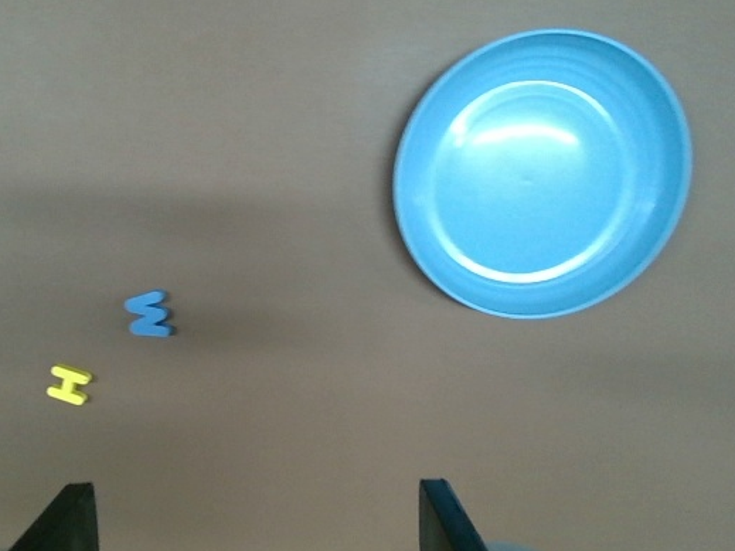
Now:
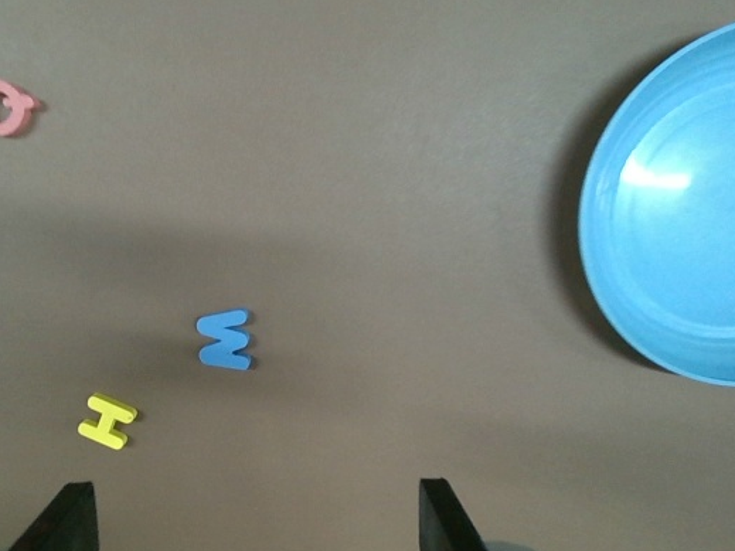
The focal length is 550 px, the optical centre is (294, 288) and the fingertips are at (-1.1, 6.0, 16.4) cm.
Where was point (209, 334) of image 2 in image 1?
[135, 311]
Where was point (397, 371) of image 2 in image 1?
[282, 326]
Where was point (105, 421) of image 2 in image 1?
[67, 384]
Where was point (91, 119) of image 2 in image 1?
[26, 154]
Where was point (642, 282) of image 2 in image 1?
[453, 240]
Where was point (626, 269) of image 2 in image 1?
[440, 231]
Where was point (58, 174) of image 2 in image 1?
[7, 199]
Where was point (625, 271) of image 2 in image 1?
[439, 232]
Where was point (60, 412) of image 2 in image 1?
[31, 381]
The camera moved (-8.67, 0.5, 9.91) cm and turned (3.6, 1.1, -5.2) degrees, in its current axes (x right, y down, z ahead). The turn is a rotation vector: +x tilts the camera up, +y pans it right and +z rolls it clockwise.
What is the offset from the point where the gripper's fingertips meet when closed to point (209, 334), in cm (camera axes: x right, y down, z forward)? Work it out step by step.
In image 1: (135, 311)
Lens distortion: small
Without the rotation = (135, 311) rotated by (-3.6, -1.1, 5.2) degrees = (120, 331)
Disparity in x = 120 − 209 = -89 px
Pixels from centre = 120 − 294 = -174 px
Depth = (focal length × move right − pixels from centre × move ahead) / disparity = (550 × (-8.67) − (-174) × 9.91) / (-89) = (-4768.5 − (-1724.34)) / (-89) = -3044.16 / (-89) = 34.2 cm
Right of the camera = (x − centre x) × depth / focal length = (209 − 294) × 34.2 / 550 = -5.3 cm
Down from the camera = (y − centre y) × depth / focal length = (334 − 288) × 34.2 / 550 = 2.9 cm
Offset = (right, down, depth) − fingertips = (-5.3, 2.9, 34.2) − (-1.1, 6.0, 16.4) = (-4.2, -3.1, 17.8) cm
Would the fingertips close on that exact spot? no
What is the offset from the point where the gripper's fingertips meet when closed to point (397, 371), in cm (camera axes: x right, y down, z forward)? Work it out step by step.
In image 1: (282, 326)
Lens distortion: small
Without the rotation = (282, 326) rotated by (-3.6, -1.1, 5.2) degrees = (266, 359)
Disparity in x = 266 − 397 = -131 px
Pixels from centre = 266 − 294 = -28 px
Depth = (focal length × move right − pixels from centre × move ahead) / disparity = (550 × (-8.67) − (-28) × 9.91) / (-131) = (-4768.5 − (-277.48)) / (-131) = -4491.02 / (-131) = 34.3 cm
Right of the camera = (x − centre x) × depth / focal length = (397 − 294) × 34.3 / 550 = 6.4 cm
Down from the camera = (y − centre y) × depth / focal length = (371 − 288) × 34.3 / 550 = 5.2 cm
Offset = (right, down, depth) − fingertips = (6.4, 5.2, 34.3) − (-1.1, 6.0, 16.4) = (7.5, -0.8, 17.9) cm
Would the fingertips close on that exact spot? no
